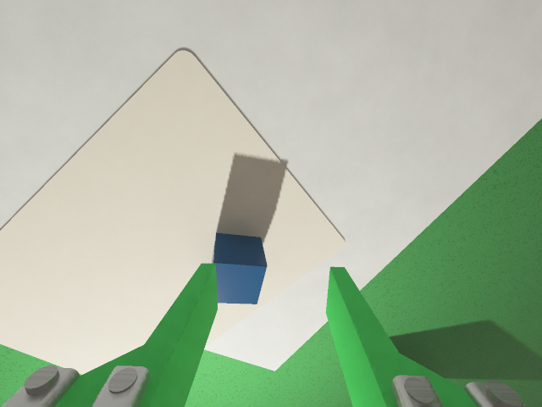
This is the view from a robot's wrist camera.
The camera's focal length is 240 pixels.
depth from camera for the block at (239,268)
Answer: Around 22.1 cm
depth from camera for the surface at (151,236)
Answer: Around 24.8 cm
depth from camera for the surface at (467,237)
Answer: Around 124.0 cm
